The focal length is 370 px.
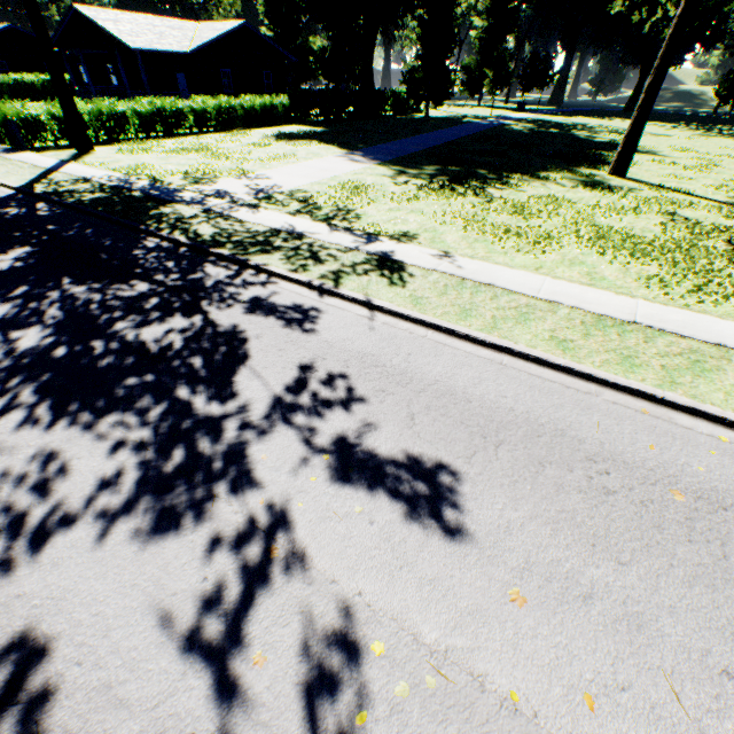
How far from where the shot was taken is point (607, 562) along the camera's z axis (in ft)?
11.3

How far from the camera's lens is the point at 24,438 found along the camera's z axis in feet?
14.4

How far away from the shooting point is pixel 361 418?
4816mm

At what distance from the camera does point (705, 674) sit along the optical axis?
9.24 feet

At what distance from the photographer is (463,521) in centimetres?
373

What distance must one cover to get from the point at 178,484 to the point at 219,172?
1603 cm

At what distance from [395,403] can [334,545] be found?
2.09 metres

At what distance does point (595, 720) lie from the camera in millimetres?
2594

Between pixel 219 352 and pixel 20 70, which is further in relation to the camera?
pixel 20 70

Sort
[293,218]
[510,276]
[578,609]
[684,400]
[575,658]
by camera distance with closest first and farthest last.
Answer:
[575,658], [578,609], [684,400], [510,276], [293,218]

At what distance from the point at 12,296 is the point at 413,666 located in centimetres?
905

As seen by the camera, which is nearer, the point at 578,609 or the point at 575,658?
the point at 575,658

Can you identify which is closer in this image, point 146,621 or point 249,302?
point 146,621

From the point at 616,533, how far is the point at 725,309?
22.4 feet

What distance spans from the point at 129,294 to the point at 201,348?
2665mm

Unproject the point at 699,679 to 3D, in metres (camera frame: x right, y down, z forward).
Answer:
(2.53, 2.38, 2.79)

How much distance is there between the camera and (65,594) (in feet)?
10.2

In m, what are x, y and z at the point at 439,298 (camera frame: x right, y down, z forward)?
(1.44, -1.35, 7.27)

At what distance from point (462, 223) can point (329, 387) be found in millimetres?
8503

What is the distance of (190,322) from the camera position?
649cm

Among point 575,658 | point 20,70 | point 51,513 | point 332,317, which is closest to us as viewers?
point 575,658

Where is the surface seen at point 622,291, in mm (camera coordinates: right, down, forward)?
(5402, -1590, 7770)

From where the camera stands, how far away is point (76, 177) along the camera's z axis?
1412 centimetres
